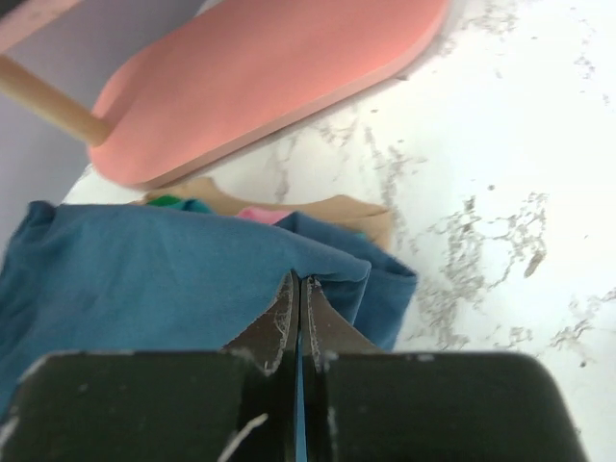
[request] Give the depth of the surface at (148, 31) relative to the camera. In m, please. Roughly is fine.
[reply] The camera sees the surface at (148, 31) at a depth of 0.48 m.
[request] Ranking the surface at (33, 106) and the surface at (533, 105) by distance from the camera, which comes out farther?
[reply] Of the surface at (33, 106) and the surface at (533, 105), the camera is farther from the surface at (33, 106).
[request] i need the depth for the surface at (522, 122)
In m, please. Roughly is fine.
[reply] From the viewpoint of this photo, the surface at (522, 122) is 0.28 m away.
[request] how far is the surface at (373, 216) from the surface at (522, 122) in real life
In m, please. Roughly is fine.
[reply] The vector from the surface at (522, 122) to the surface at (373, 216) has a length of 0.13 m.
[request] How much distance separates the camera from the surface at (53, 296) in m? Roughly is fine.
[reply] Along the camera's viewing axis, the surface at (53, 296) is 0.24 m out.
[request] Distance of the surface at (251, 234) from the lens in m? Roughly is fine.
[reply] From where the picture was taken, the surface at (251, 234) is about 0.18 m away.
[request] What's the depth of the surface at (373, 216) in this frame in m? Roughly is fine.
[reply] The distance from the camera to the surface at (373, 216) comes out to 0.28 m.
